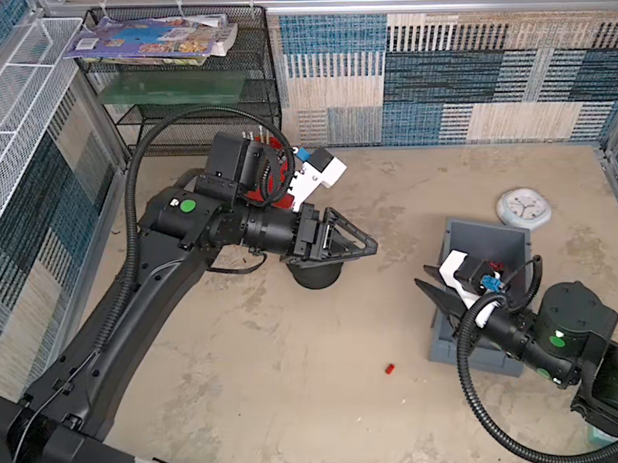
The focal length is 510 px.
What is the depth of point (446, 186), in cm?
116.8
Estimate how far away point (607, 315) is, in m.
0.497
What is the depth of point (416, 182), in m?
1.171
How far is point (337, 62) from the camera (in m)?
1.091
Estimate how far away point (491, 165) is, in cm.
120.2
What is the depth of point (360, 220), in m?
1.106
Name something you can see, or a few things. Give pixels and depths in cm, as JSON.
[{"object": "round white clock", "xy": [530, 208], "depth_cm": 108.6}, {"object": "black wire shelf rack", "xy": [150, 77], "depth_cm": 105.0}, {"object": "green board on shelf", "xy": [141, 87], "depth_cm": 100.0}]
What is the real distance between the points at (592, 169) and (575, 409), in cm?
81.6
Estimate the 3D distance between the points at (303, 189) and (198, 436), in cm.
47.9
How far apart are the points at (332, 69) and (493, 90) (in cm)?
37.0
